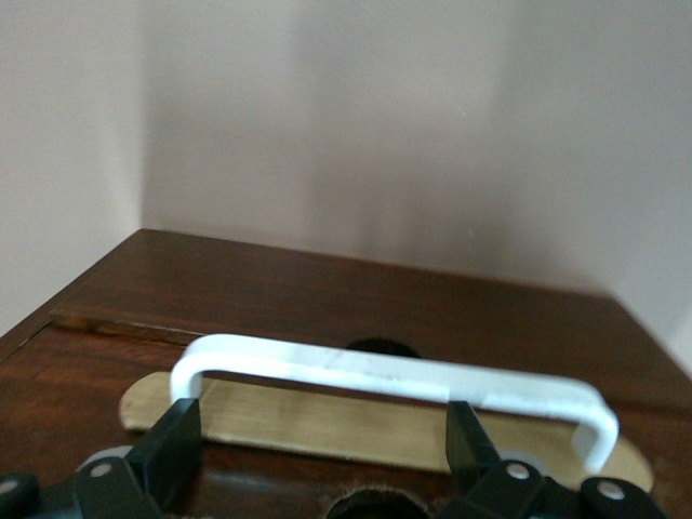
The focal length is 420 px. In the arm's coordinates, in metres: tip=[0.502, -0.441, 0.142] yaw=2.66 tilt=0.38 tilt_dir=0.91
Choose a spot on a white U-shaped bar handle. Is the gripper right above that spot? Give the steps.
White U-shaped bar handle: pixel (389, 373)
Going straight down, the gripper lands at: (323, 422)
Gap right in the image ≈ 0.025 m
Gap up in the image ≈ 0.029 m
Image right, in the arm's axes = (cos(yaw), sin(yaw)) = (cos(2.66), sin(2.66)) = (-0.886, 0.463)
Image up, in the arm's axes = (-sin(yaw), cos(yaw)) = (-0.463, -0.886)
Move = gap right · image right + gap up · image up = 0.025 · (-0.886, 0.463) + 0.029 · (-0.463, -0.886) = (-0.036, -0.014) m
Goal = tip + move = (0.502, -0.441) + (-0.036, -0.014) = (0.466, -0.455) m
Length of the move = √((-0.036)² + (-0.014)²) = 0.039 m
Lined up (within 0.02 m)? 0.039 ≥ 0.02, so no
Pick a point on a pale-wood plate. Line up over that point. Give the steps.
Pale-wood plate: pixel (357, 427)
Going straight down, the gripper lands at: (323, 422)
Gap right in the image ≈ 0.013 m
Gap up in the image ≈ 0.000 m
Image right, in the arm's axes = (cos(yaw), sin(yaw)) = (cos(2.66), sin(2.66)) = (-0.886, 0.463)
Image up, in the arm's axes = (-sin(yaw), cos(yaw)) = (-0.463, -0.886)
Move = gap right · image right + gap up · image up = 0.013 · (-0.886, 0.463) + 0.000 · (-0.463, -0.886) = (-0.012, 0.006) m
Goal = tip + move = (0.502, -0.441) + (-0.012, 0.006) = (0.490, -0.435) m
Length of the move = √((-0.012)² + 0.006²) = 0.013 m
Lined up already (within 0.02 m)? 0.013 < 0.02, so yes
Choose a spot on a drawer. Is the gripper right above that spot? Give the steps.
Drawer: pixel (292, 420)
Going straight down, the gripper lands at: (323, 422)
Gap right in the image ≈ -0.011 m
Gap up in the image ≈ 0.004 m
Image right, in the arm's axes = (cos(yaw), sin(yaw)) = (cos(2.66), sin(2.66)) = (-0.886, 0.463)
Image up, in the arm's axes = (-sin(yaw), cos(yaw)) = (-0.463, -0.886)
Move = gap right · image right + gap up · image up = -0.011 · (-0.886, 0.463) + 0.004 · (-0.463, -0.886) = (0.008, -0.009) m
Goal = tip + move = (0.502, -0.441) + (0.008, -0.009) = (0.510, -0.450) m
Length of the move = √(0.008² + (-0.009)²) = 0.012 m
Lined up (within 0.02 m)? 0.012 < 0.02, so yes
